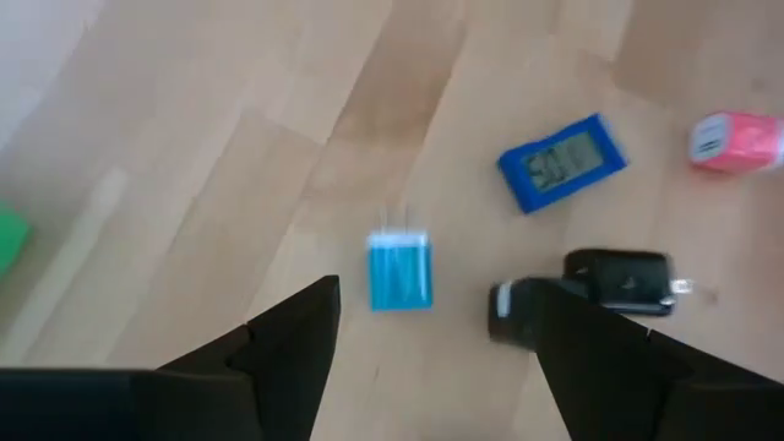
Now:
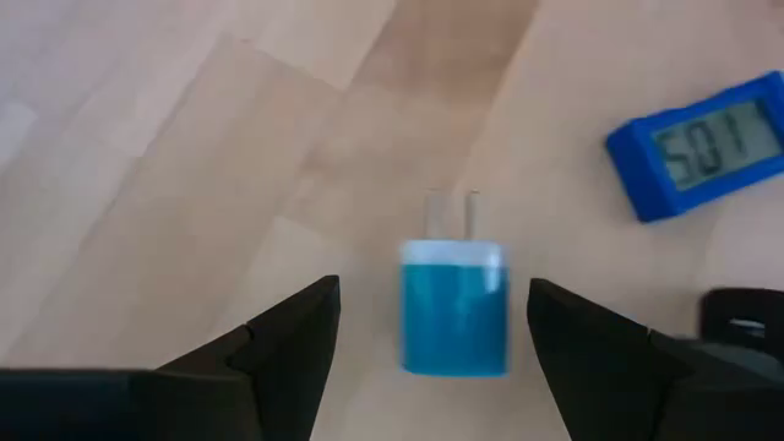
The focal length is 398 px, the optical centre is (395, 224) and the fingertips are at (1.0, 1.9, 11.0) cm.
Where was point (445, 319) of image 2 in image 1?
[394, 279]
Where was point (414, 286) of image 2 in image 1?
[374, 262]
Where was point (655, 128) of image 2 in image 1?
[524, 155]
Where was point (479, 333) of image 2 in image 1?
[415, 285]
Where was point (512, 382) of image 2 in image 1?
[438, 311]
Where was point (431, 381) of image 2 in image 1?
[387, 317]
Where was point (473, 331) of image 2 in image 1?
[412, 284]
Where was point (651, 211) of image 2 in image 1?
[526, 207]
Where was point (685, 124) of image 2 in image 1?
[542, 151]
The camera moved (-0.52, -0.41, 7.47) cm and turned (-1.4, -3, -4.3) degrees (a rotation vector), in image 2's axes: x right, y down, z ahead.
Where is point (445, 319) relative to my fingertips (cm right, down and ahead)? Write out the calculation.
In image 1: (394, 279)
Lens distortion: small
Corrected for the turn = (394, 279) rotated by (1.4, 3, 4.3) degrees = (411, 270)
Parallax in y = 270 - 319 = -49 px
Pixels from centre = 270 - 224 = 46 px
Depth = (focal length · move down - pixels from centre · move ahead) / parallax = (398 · (-0.41) - 46 · 7.47) / (-49) = (-163.18 - 343.62) / (-49) = -506.8 / (-49) = 10.3 cm
Right of the camera = (x - centre x) · depth / focal length = (445 - 395) · 10.3 / 398 = 1.3 cm
Down from the camera = (y - centre y) · depth / focal length = (319 - 224) · 10.3 / 398 = 2.5 cm
Offset = (right, down, depth) - fingertips = (1.3, 2.5, 10.3) - (1.0, 1.9, 11.0) = (0.3, 0.6, -0.7) cm
Would closing now pinch that exact spot? yes
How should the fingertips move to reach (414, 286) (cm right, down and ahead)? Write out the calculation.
In image 1: (374, 262)
Lens distortion: small
Corrected for the turn = (374, 262) rotated by (1.4, 3, 4.3) degrees = (392, 251)
Parallax in y = 251 - 286 = -35 px
Pixels from centre = 251 - 224 = 27 px
Depth = (focal length · move down - pixels from centre · move ahead) / parallax = (398 · (-0.41) - 27 · 7.47) / (-35) = (-163.18 - 201.69) / (-35) = -364.87 / (-35) = 10.4 cm
Right of the camera = (x - centre x) · depth / focal length = (414 - 395) · 10.4 / 398 = 0.5 cm
Down from the camera = (y - centre y) · depth / focal length = (286 - 224) · 10.4 / 398 = 1.6 cm
Offset = (right, down, depth) - fingertips = (0.5, 1.6, 10.4) - (1.0, 1.9, 11.0) = (-0.5, -0.3, -0.6) cm
Would closing now pinch that exact spot? yes
